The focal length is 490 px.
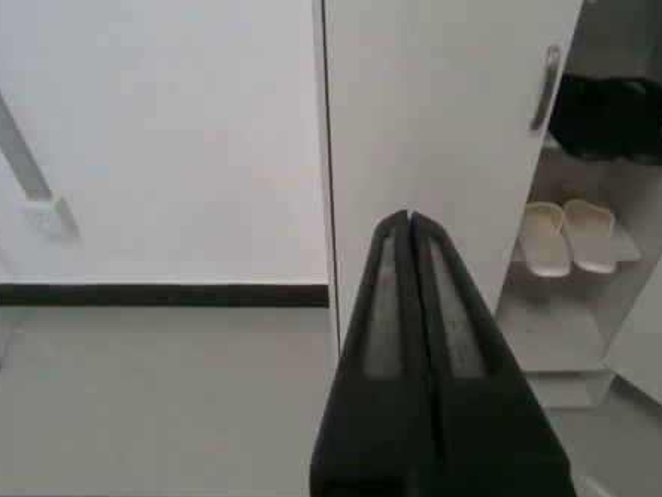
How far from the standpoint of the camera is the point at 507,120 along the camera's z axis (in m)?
0.508

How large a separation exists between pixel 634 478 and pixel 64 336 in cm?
115.5

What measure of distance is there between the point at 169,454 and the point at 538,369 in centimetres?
66.7

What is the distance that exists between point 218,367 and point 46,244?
0.427 metres

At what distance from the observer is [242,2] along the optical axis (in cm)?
70.7

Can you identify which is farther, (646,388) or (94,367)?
(94,367)

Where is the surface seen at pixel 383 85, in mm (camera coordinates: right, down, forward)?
(53, -161, 484)

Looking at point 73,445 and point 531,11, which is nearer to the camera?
point 531,11

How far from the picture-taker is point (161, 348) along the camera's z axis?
1054 mm

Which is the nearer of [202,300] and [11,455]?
[11,455]

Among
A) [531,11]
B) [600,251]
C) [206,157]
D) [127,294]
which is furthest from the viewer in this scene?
[127,294]

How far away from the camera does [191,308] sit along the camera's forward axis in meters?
1.127

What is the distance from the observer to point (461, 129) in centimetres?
51.5

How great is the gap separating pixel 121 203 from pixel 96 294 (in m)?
0.273

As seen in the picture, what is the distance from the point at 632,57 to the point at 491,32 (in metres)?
0.431

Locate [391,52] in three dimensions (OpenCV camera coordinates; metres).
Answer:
(0.058, -0.185, 0.462)

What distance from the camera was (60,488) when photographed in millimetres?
830

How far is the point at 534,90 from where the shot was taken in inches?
19.11

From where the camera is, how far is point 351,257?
63.8cm

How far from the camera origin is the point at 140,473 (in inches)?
34.17

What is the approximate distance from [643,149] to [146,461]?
0.912 meters

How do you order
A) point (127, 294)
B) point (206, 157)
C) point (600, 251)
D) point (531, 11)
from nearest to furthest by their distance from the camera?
1. point (531, 11)
2. point (600, 251)
3. point (206, 157)
4. point (127, 294)

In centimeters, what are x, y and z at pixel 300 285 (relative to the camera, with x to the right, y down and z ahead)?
(-6.5, 8.0, 107.3)
